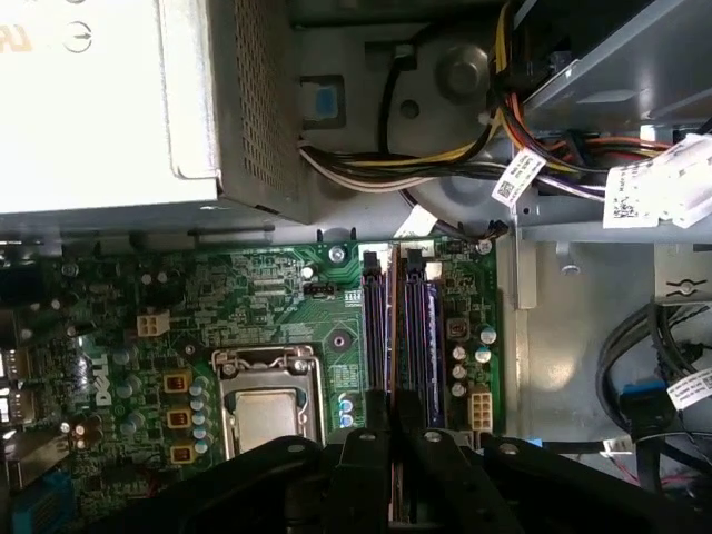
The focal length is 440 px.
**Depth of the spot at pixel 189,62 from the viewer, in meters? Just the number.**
0.071

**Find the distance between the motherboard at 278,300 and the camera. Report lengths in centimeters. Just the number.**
21.9

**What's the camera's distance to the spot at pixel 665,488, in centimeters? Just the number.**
23.1

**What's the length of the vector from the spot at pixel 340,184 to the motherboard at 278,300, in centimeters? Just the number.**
6.5

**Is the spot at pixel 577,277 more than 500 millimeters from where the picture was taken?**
No

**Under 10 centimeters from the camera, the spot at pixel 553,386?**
No

